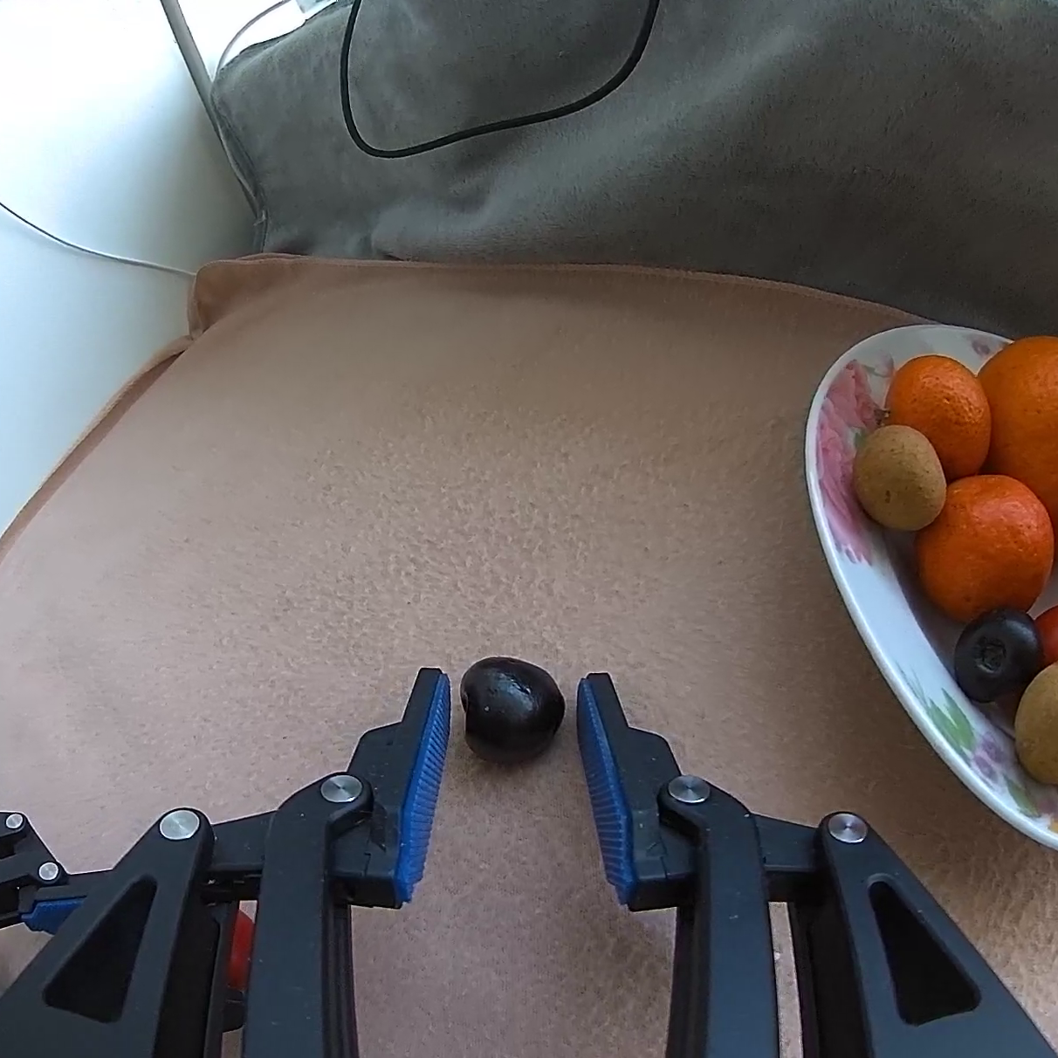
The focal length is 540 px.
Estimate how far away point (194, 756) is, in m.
0.14
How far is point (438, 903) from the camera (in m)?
0.10
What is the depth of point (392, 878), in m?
0.06
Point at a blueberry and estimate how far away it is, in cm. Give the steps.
Position in the image: (511, 699)
Endpoints: (465, 715), (564, 703)
Apparent size = √((564 - 465)² + (715 - 703)²) = 100 px
Real size ≈ 2.3 cm
Depth = focal length × real size / apparent size = 540 × 2.3 / 100 = 12.4 cm
